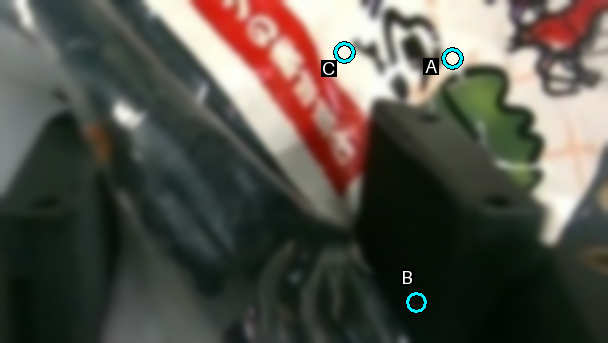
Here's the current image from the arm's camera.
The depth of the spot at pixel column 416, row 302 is 84 mm.
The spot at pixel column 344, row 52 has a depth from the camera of 106 mm.
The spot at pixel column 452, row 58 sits 119 mm from the camera.
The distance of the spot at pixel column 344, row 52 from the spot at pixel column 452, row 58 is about 24 mm.
